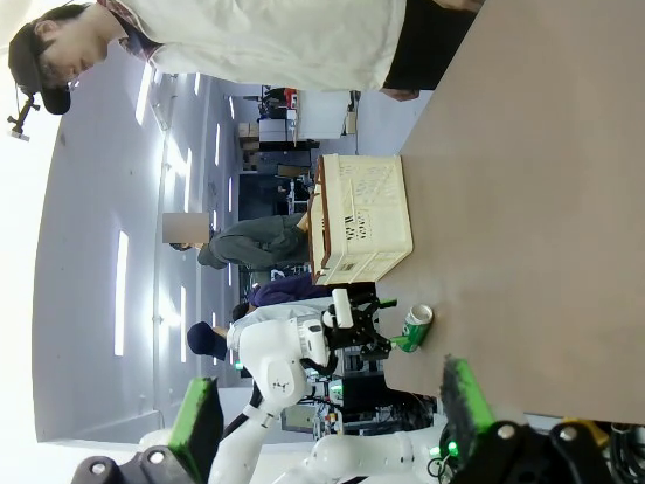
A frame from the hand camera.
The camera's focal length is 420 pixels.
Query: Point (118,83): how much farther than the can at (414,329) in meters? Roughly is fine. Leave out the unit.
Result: 2.5
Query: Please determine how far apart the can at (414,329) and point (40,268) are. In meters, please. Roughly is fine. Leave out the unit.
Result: 2.2
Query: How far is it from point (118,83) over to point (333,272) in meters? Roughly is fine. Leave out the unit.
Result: 3.3
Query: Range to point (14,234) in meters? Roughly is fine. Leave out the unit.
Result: 2.0
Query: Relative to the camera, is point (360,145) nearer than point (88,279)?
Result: no
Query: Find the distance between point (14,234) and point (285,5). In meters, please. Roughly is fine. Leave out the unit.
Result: 2.2
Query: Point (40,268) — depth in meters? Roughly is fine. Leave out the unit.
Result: 2.1
